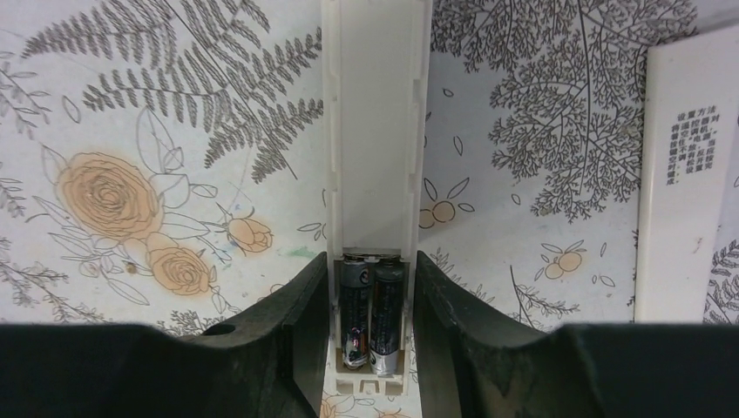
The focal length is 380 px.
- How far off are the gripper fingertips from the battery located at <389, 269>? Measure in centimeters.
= 2.4
